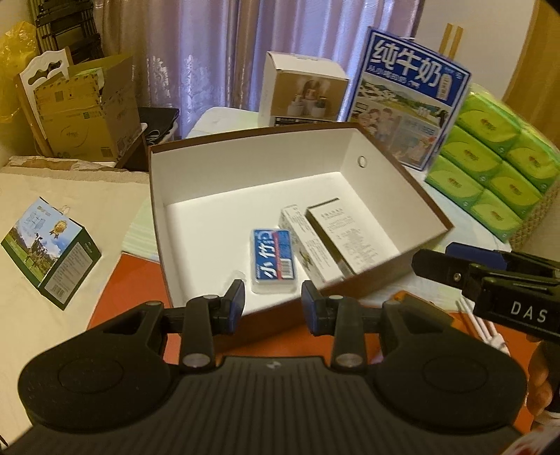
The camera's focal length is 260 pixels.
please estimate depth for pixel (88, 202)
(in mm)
722

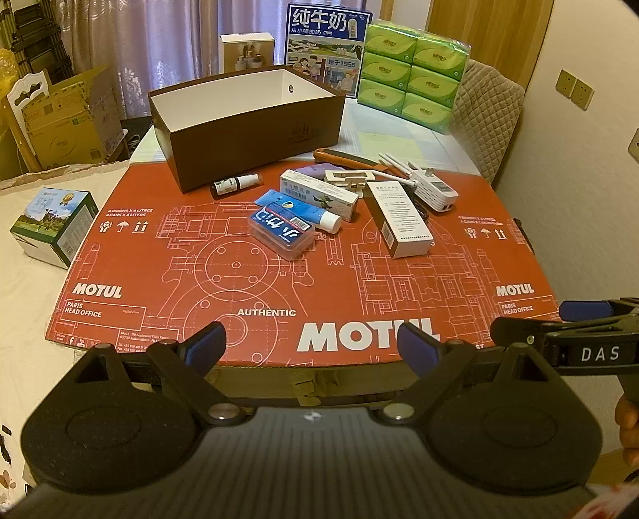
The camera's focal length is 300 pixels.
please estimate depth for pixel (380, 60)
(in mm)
648

